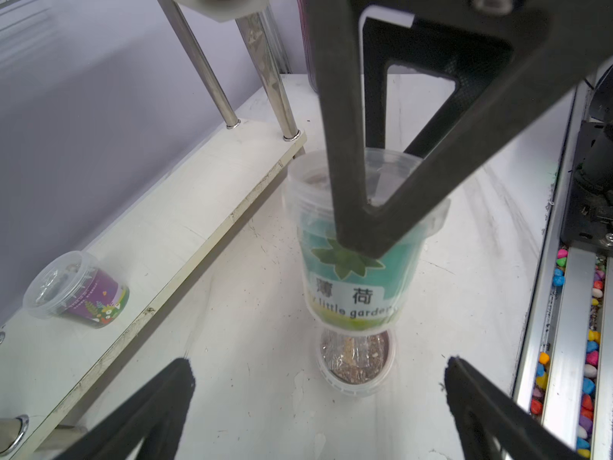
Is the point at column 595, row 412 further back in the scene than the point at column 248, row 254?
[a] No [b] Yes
[a] No
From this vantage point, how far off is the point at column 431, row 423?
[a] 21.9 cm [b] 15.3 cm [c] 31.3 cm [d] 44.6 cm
[a] 21.9 cm
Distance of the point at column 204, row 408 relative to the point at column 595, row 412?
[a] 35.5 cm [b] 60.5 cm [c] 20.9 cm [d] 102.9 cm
[a] 35.5 cm
